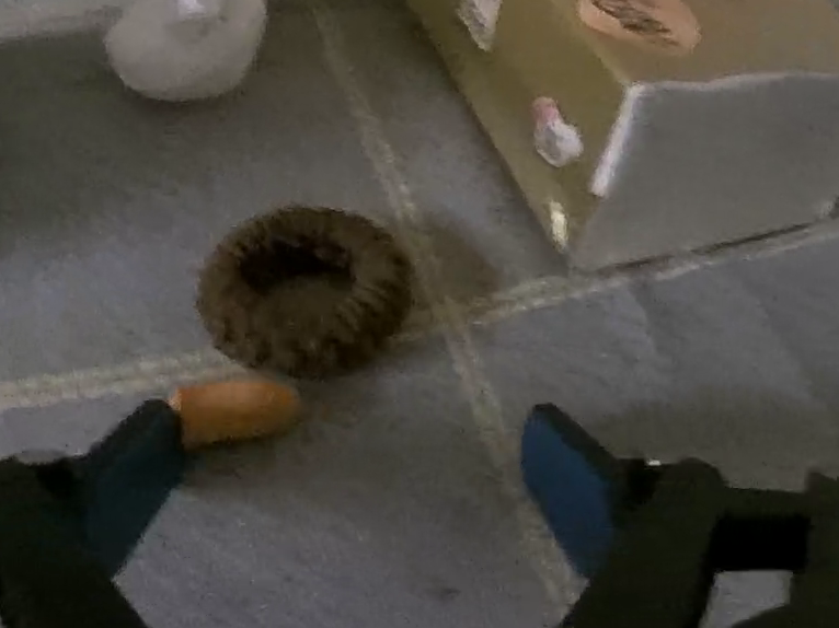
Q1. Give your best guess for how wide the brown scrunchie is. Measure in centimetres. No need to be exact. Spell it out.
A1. five centimetres

